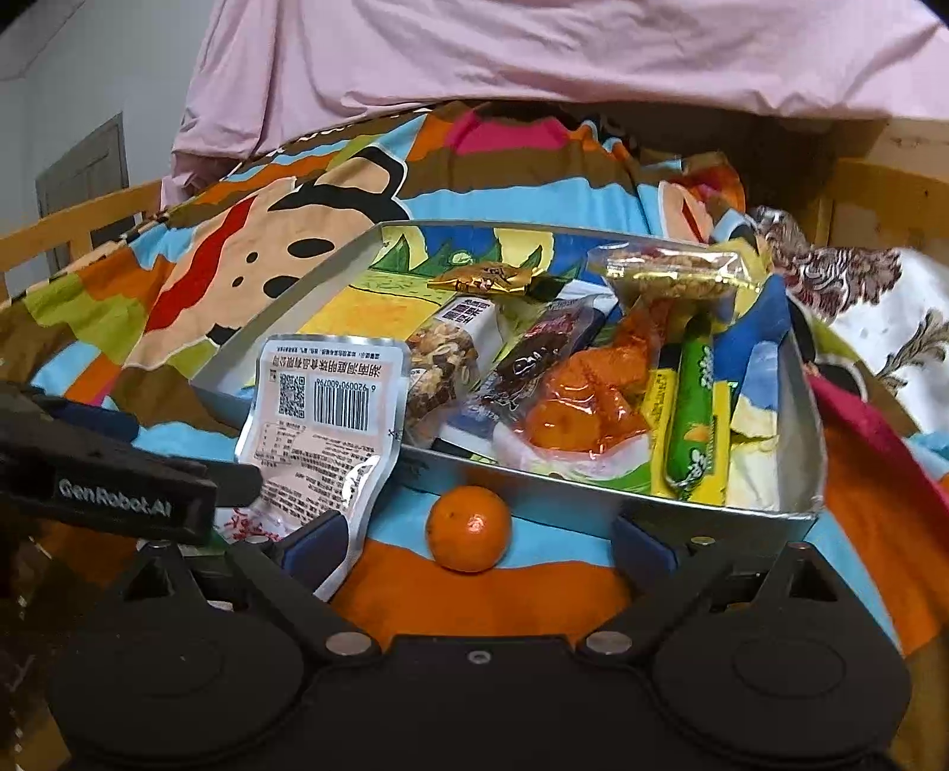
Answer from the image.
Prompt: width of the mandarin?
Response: Approximately 3.2 centimeters.

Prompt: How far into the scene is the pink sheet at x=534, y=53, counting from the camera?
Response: Estimated at 42.5 centimeters.

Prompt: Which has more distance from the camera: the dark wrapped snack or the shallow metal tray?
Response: It's the dark wrapped snack.

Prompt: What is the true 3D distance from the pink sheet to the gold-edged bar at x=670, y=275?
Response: The distance is about 45.0 centimeters.

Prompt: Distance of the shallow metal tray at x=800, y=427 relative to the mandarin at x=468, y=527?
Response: That's roughly 15.2 centimeters.

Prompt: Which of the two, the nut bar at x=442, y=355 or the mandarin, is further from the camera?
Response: It's the nut bar.

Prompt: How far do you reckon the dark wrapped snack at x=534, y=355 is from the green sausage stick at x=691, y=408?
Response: Close to 8.6 centimeters.

